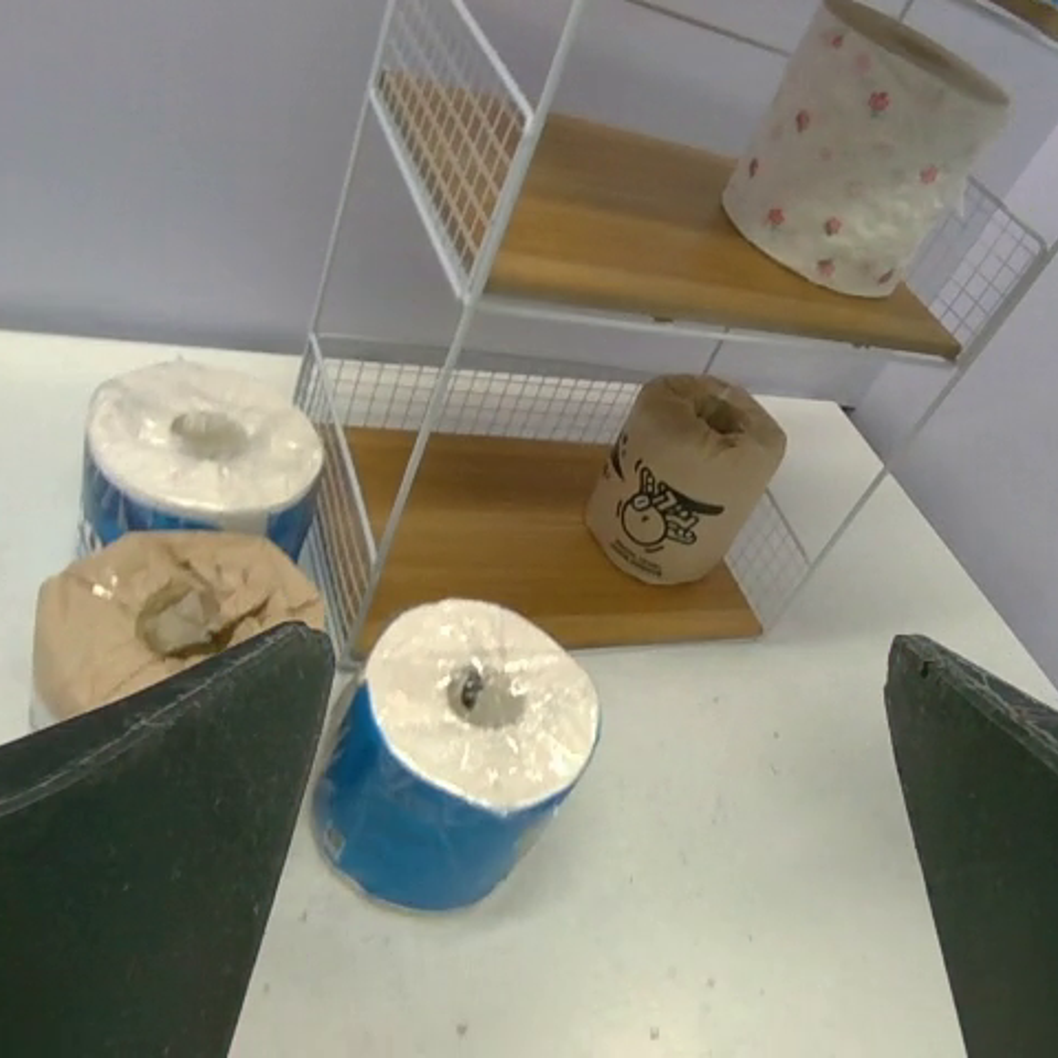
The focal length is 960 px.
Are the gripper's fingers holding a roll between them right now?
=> No, the gripper isn't holding anything.
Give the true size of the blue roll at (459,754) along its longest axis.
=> That's around 144mm.
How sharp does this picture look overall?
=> It is a little soft and grainy, but the objects are still easy to make out.
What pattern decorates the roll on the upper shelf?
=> Small pink and red flowers
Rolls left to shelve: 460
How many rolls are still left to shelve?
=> 460 rolls
